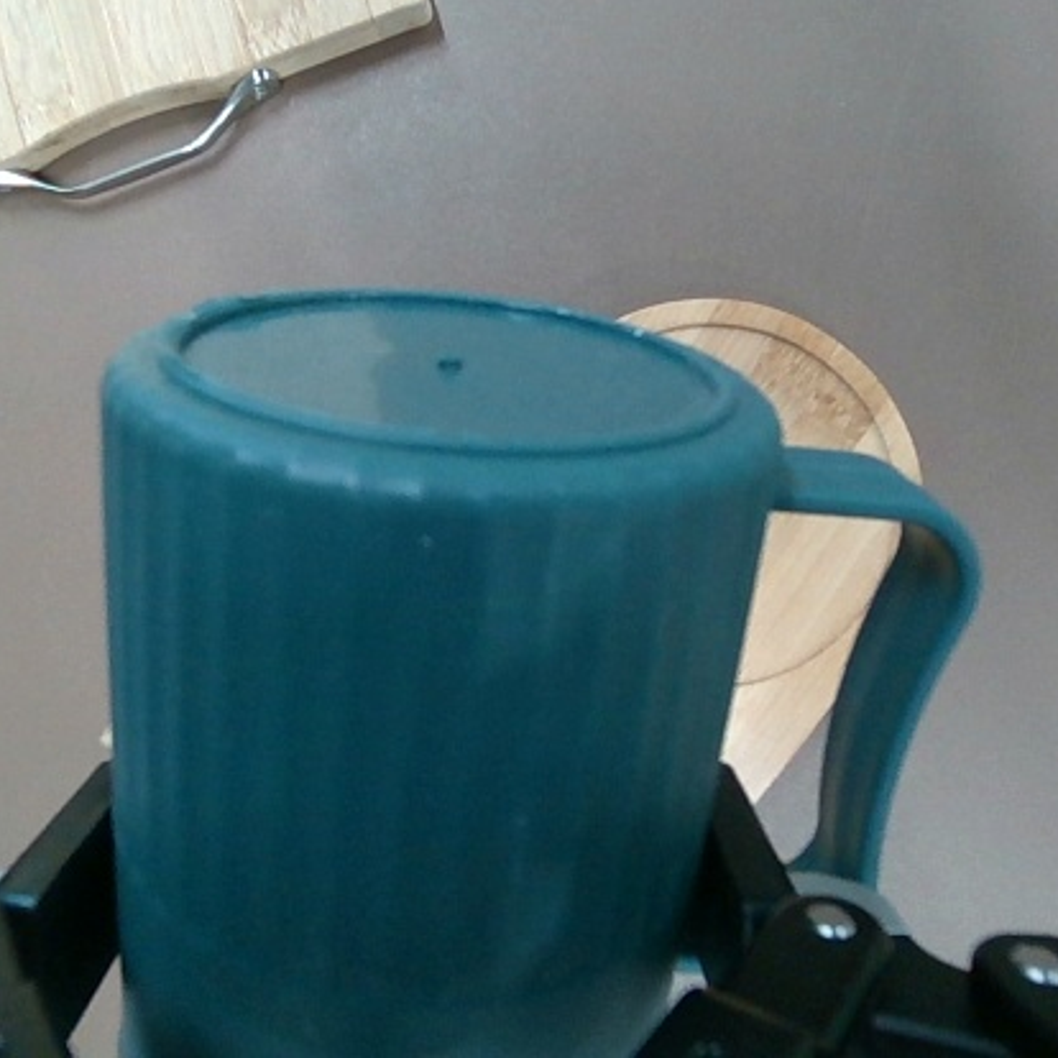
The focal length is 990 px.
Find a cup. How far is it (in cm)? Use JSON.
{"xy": [430, 540], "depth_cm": 8.9}
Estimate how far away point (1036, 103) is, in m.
0.330
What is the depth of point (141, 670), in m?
0.105
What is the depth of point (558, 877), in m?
0.106
